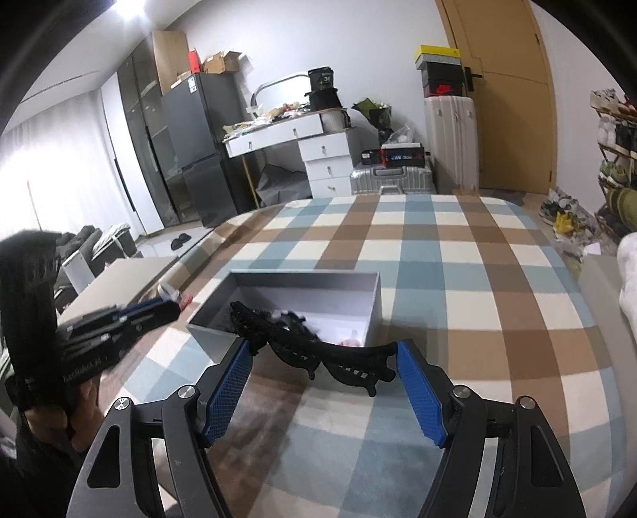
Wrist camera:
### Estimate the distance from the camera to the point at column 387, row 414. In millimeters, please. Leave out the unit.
174

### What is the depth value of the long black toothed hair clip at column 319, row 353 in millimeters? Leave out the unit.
111

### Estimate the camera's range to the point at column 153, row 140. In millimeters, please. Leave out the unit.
1749

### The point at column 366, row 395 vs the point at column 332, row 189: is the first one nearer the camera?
Yes

